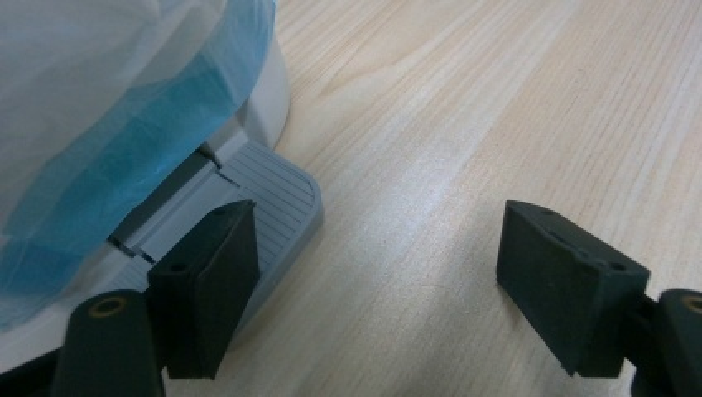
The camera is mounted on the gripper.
Input: Estimate the camera's range to point 161,348. No need to be exact. Say it as you would aloud.
Output: seven centimetres
Input: what is distance between point 661,81 and point 144,90
No need to be exact. Say it as you would aloud.
Output: eighteen centimetres
Input: Taking point 224,373 as the reference, how far behind it is point 557,23 in depth? No need to be exact. Say it as you would aloud.
Output: six centimetres
Input: What distance separates point 144,90 from the camera? No need to be exact. Say it as you would aloud.
Output: eight centimetres
